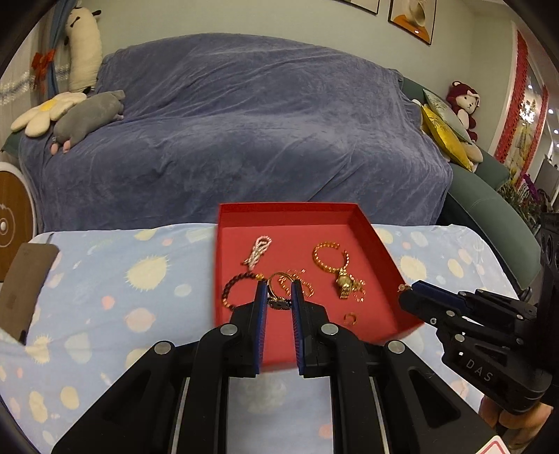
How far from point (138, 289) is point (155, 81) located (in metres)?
1.195

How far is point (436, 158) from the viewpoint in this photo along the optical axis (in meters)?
0.934

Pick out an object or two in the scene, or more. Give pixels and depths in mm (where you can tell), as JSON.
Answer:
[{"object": "red tray", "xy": [290, 213], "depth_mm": 357}, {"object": "dark stone", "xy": [278, 297]}, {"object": "brown card", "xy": [24, 279]}, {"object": "pearl strand", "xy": [259, 250]}, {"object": "dark bead bracelet", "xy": [232, 292]}, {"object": "blue-grey throw", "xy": [238, 122], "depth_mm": 761}]

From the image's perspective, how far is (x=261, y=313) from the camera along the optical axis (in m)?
0.093

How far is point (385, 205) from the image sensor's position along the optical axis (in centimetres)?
86.5

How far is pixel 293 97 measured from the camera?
920mm

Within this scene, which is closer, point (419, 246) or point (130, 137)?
point (419, 246)

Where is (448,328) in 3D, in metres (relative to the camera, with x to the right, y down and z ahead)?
(0.104, 0.058, 0.095)

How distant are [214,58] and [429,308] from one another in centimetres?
124.6

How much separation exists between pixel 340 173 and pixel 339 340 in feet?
2.570

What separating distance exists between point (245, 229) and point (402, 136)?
109.9cm

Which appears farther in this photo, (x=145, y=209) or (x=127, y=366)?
(x=145, y=209)

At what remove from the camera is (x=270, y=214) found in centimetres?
35.1

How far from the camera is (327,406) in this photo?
0.175 m

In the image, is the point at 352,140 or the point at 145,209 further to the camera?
the point at 352,140

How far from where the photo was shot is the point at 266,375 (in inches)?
7.77

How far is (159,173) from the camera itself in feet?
2.107

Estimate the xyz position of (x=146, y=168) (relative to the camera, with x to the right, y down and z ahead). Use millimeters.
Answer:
(-464, -230, 620)
